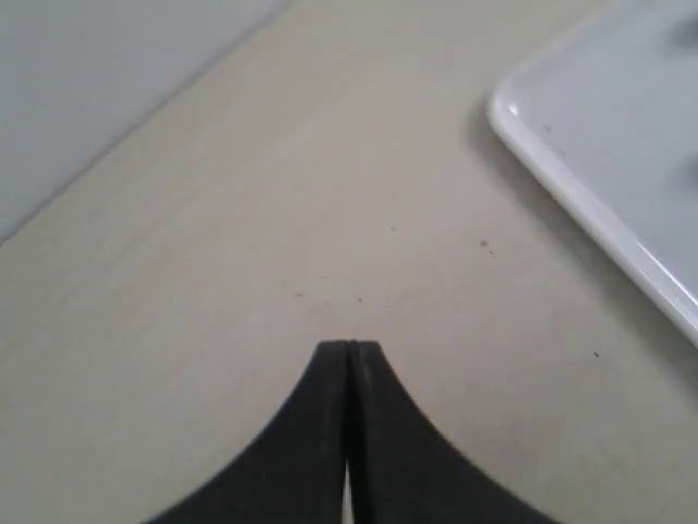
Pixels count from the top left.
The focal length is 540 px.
1. Compute the depth of the spot at pixel [268, 419] in camera coordinates. Answer in m. Just the number.
0.354
2. Relative to the camera, is the spot at pixel [334, 107] nearer than the spot at pixel [626, 395]? Yes or no?
No.
3. Report the depth value at the spot at pixel [471, 166]. Answer in m. Just the number.
0.365
4. dist the spot at pixel [471, 166] to the spot at pixel [334, 107]? Answer in m. Just the number.
0.125
5. Along the viewing direction, how far away is the spot at pixel [345, 329]? Answer in m. Just the number.
0.354
